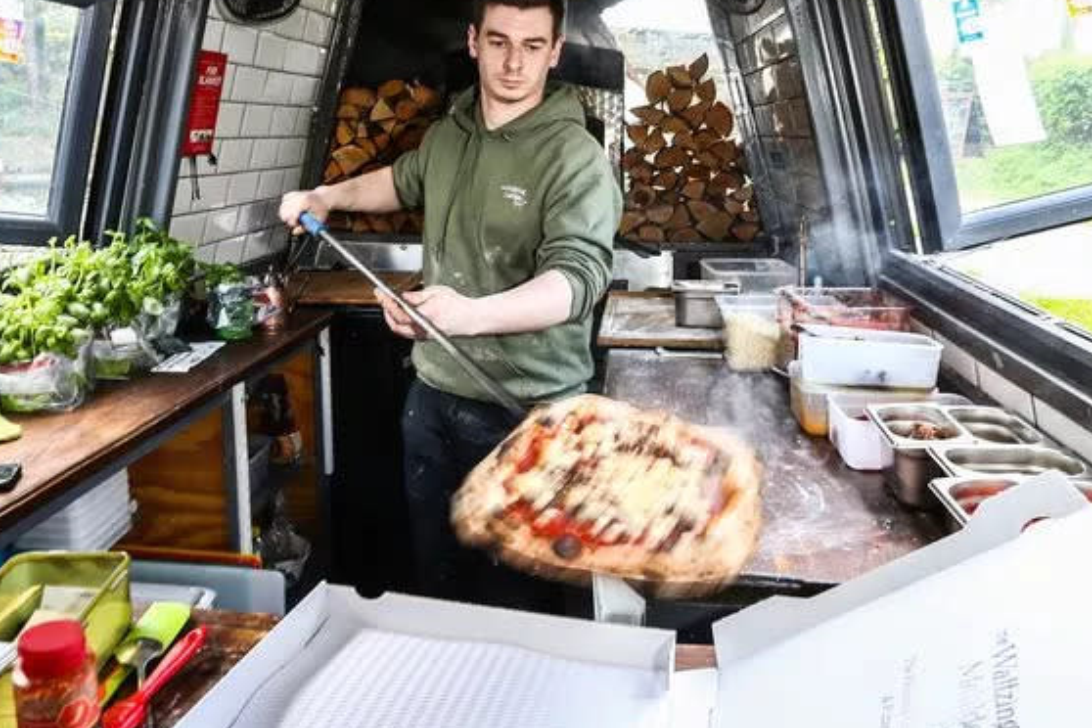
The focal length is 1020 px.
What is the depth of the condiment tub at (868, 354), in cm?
239.8
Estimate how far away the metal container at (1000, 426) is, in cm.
211.9
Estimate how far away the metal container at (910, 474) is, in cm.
189.4
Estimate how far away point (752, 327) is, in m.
3.02
